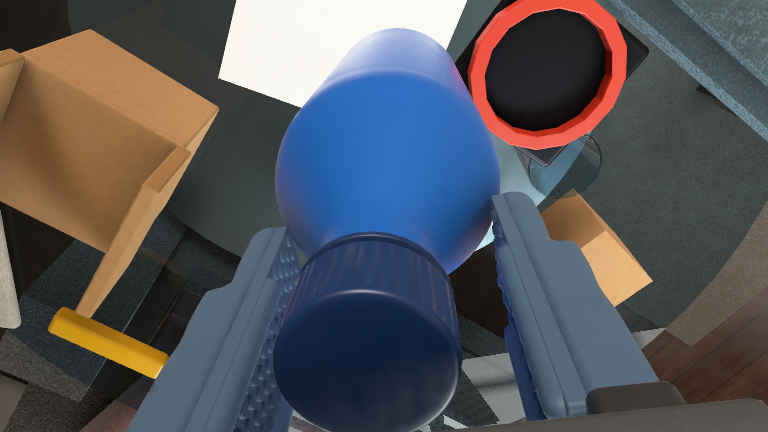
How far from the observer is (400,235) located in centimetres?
10.2

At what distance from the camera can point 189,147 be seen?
0.45 meters

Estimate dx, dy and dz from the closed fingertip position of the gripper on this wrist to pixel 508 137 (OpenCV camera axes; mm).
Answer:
(87, -68, 234)

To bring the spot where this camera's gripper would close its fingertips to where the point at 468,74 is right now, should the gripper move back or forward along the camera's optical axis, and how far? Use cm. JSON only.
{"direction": "forward", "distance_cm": 22.0}

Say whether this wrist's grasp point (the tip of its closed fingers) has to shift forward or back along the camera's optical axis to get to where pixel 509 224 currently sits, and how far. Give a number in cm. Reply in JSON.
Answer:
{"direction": "back", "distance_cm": 2.6}

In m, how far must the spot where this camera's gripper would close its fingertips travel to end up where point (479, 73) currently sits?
0.25

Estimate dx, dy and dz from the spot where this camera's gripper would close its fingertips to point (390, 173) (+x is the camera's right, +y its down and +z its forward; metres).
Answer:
(-0.002, -0.020, -0.035)

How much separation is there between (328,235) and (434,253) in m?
0.02

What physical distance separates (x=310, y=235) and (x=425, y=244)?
0.101 feet

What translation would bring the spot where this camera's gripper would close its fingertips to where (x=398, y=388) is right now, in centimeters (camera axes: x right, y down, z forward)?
(-0.1, 1.6, -6.9)

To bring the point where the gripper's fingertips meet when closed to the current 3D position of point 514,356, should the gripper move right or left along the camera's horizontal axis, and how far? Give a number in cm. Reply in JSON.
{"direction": "right", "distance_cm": 2.6}

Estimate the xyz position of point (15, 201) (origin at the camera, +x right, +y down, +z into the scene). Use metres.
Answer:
(-0.304, -0.012, 0.440)

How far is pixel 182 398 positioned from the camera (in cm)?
9.2

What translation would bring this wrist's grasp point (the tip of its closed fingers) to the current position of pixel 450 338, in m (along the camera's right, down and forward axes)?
(0.007, 0.008, -0.073)

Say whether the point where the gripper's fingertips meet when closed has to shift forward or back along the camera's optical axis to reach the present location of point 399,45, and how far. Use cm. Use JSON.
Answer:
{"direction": "forward", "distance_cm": 4.5}

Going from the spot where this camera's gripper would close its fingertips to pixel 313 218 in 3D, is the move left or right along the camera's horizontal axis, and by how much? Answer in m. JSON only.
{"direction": "left", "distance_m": 0.020}

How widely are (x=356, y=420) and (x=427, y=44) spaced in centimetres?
17.5

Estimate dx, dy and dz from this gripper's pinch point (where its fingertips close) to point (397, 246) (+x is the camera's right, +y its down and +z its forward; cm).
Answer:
(-0.1, -0.5, -6.2)

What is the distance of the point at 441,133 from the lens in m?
0.13

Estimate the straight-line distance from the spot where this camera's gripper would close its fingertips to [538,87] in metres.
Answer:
0.27
